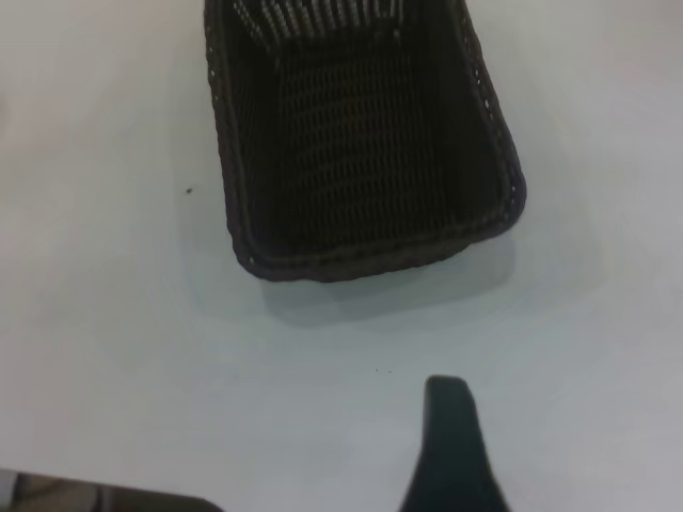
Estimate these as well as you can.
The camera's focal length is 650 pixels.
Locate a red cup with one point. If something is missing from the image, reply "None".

None

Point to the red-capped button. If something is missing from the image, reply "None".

None

Find the wicker basket. Give the pixel, then the depth in cm. If something is missing from the image, reply "None".

(x=364, y=149), 55.6 cm

Give me the range from the camera to the surface at (x=101, y=253). Answer in a sentence.

The camera is 54.1 cm from the surface at (x=101, y=253).

